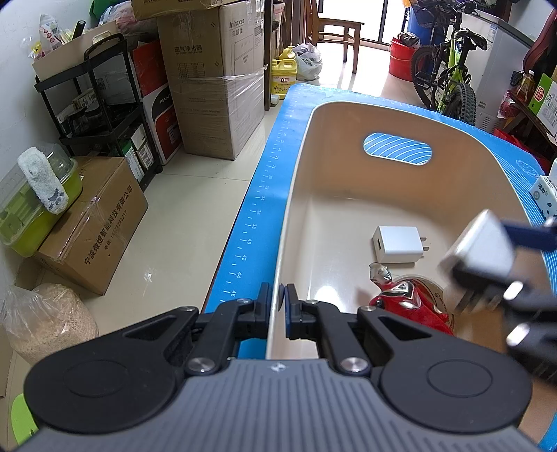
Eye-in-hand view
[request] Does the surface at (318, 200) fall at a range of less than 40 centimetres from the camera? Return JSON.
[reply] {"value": true}
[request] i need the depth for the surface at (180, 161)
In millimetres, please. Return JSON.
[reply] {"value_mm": 1031}
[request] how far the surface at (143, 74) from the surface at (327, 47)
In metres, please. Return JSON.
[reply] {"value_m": 2.032}
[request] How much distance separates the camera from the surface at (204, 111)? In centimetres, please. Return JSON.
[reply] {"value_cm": 85.9}
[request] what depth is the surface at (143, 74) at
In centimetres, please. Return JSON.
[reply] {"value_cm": 68.3}
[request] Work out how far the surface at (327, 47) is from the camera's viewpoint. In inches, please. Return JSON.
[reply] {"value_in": 79.7}
